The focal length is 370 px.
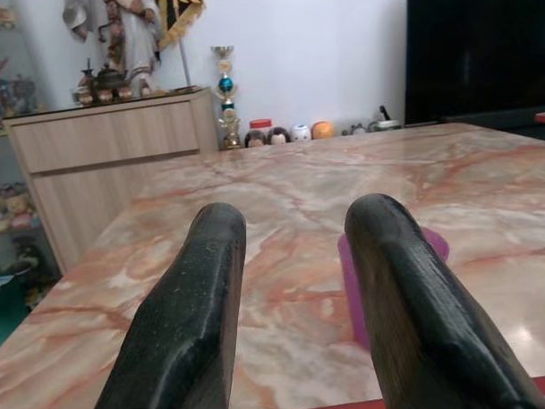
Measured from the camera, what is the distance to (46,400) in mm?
267

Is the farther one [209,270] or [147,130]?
[147,130]

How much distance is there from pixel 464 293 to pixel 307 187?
594mm

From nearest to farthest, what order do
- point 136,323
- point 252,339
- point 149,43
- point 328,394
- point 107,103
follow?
point 136,323 < point 328,394 < point 252,339 < point 107,103 < point 149,43

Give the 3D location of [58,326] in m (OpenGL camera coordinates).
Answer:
(-0.208, -0.118, -0.351)

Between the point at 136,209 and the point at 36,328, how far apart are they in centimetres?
32.6

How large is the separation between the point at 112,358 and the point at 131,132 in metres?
0.930

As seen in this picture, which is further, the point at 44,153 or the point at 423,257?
the point at 44,153

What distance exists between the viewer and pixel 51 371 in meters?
0.294

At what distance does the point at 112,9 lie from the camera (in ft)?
4.085

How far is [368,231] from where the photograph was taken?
90mm

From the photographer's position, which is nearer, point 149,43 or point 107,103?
point 107,103

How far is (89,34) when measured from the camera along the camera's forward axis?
4.239 ft

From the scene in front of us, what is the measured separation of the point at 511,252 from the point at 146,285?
0.393 m

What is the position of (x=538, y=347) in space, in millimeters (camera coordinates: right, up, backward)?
(191, -103, -260)

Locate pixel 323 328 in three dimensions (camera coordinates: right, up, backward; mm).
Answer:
(43, -103, -304)

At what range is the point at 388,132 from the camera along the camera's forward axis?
1.026m

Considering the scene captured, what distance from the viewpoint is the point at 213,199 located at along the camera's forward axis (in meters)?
0.660

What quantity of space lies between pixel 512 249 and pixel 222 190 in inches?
18.92

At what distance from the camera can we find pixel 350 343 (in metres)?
0.285

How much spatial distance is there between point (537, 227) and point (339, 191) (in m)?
0.283

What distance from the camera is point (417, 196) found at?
1.808 ft

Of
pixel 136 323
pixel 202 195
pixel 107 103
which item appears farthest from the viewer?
pixel 107 103
